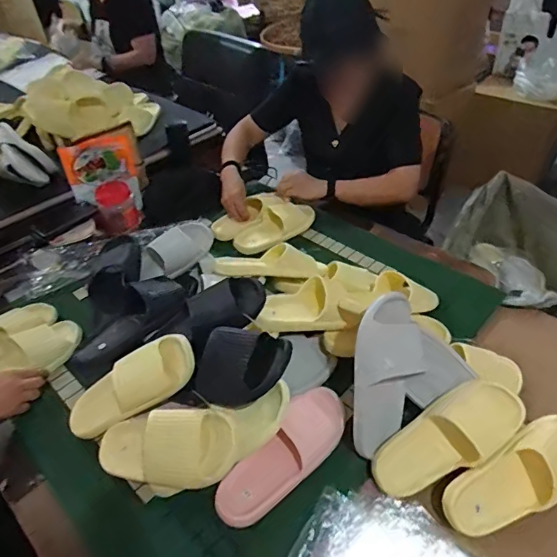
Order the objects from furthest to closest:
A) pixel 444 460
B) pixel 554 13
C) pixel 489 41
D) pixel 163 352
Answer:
pixel 489 41, pixel 554 13, pixel 163 352, pixel 444 460

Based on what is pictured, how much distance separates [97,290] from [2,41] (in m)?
1.679

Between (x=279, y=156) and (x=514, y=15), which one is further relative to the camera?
(x=279, y=156)

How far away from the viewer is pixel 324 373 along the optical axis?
829 mm

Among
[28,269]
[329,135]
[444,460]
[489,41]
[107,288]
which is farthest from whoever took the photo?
[489,41]

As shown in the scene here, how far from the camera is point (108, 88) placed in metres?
1.389

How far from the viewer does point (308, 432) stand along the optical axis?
719mm

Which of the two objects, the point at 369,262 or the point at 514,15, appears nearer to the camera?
the point at 369,262

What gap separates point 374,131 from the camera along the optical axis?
1227 mm

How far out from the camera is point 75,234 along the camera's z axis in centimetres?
111.4

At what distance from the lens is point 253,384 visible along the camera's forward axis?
25.72 inches

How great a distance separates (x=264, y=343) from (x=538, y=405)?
48.5 centimetres

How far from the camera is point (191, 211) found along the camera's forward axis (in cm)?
137.4

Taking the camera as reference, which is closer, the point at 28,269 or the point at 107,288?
the point at 107,288

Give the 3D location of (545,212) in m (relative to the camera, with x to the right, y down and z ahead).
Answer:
(0.719, -0.178, 1.171)

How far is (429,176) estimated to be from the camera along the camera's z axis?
4.878 ft

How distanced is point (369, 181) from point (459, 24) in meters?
1.009

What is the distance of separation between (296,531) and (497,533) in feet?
0.931

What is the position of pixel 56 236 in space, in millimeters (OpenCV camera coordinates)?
(-530, -102, 1095)

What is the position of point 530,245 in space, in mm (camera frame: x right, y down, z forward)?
(710, -94, 1231)

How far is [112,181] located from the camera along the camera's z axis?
117.9 cm

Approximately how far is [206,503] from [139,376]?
224mm

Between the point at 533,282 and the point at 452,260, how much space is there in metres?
0.275
